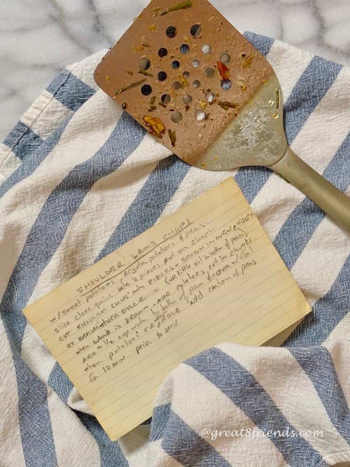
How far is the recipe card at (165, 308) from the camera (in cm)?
39.4
